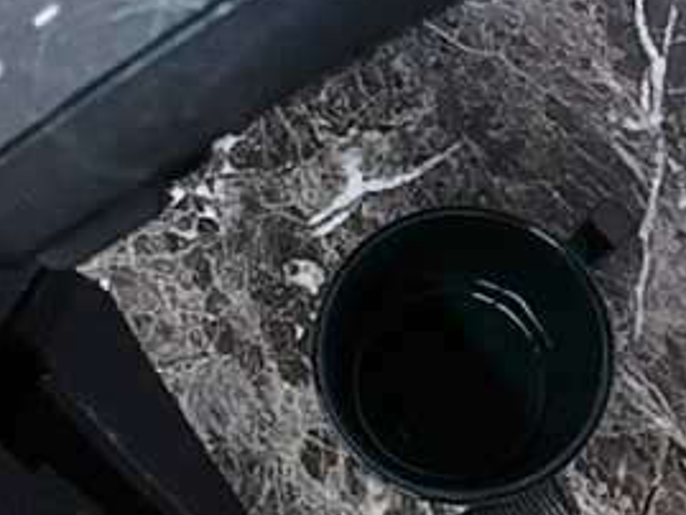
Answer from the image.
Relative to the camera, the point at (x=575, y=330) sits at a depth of 10.7 in.
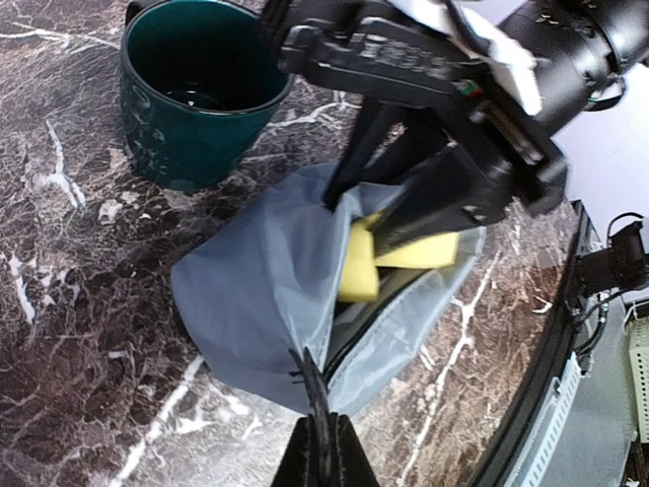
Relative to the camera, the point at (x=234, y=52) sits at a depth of 7.2 in.
